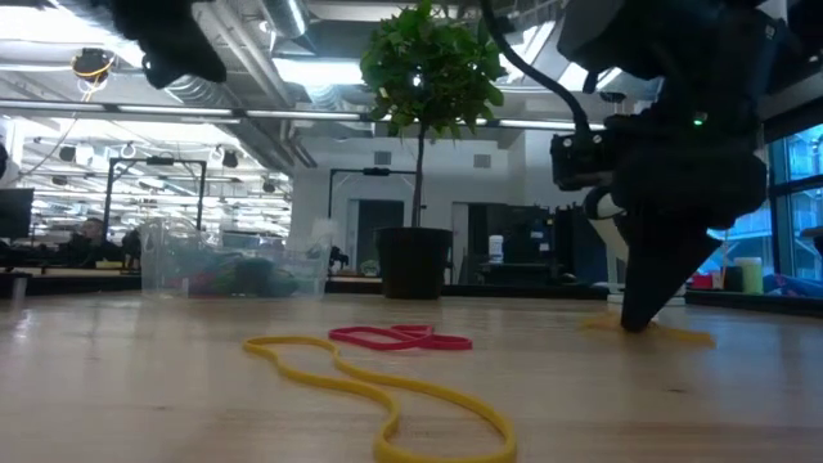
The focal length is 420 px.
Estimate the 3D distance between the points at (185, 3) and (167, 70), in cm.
11.7
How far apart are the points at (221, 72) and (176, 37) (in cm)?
4.4
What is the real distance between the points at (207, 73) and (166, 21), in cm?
5.2
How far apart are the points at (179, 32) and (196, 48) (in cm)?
1.8
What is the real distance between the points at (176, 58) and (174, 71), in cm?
8.4
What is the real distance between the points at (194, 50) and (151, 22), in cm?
3.8
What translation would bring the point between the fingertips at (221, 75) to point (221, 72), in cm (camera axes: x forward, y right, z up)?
-0.6, 0.3, 0.0
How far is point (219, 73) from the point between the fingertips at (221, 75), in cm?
0.8
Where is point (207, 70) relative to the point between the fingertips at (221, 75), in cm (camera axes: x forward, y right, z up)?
-0.9, -0.9, 0.2
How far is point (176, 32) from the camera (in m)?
0.376
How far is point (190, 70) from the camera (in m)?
0.397
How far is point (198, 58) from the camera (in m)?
0.381
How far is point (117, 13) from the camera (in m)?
0.375
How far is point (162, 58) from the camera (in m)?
0.396
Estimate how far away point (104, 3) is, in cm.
37.7
